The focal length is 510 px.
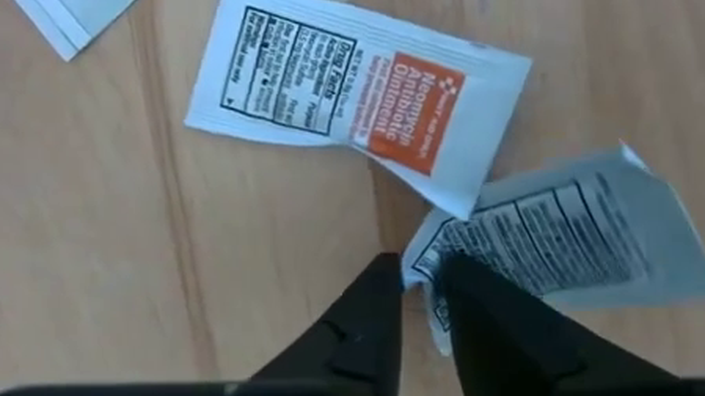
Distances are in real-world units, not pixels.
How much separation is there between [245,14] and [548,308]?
79 millimetres

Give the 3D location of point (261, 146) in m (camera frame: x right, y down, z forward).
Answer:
(-0.019, -0.011, 0.109)

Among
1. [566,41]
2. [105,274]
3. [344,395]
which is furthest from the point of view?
[105,274]

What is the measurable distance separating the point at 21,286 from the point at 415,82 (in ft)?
0.342

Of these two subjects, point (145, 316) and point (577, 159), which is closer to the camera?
point (577, 159)

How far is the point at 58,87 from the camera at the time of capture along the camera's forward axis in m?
0.113

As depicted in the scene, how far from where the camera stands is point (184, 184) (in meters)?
0.113

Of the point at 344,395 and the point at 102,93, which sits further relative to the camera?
the point at 102,93

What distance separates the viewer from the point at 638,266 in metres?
0.095

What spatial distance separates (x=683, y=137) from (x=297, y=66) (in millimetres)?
79

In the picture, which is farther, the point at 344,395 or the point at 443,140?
the point at 443,140

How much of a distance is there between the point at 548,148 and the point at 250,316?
0.246 feet

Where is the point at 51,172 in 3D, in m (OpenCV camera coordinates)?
(-0.068, -0.006, 0.117)

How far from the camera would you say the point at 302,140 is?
4.23 inches

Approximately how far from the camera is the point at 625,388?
4.4cm

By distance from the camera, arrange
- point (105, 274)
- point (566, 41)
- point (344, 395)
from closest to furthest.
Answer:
point (344, 395), point (566, 41), point (105, 274)

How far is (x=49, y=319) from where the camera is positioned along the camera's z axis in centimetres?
12.5

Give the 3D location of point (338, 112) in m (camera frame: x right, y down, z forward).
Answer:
(-0.003, -0.018, 0.105)

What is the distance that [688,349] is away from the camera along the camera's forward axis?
0.106 metres

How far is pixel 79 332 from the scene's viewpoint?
4.90 inches

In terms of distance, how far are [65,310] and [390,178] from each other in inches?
3.31

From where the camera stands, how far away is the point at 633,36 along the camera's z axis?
0.095 m

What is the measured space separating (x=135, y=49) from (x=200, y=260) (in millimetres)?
48
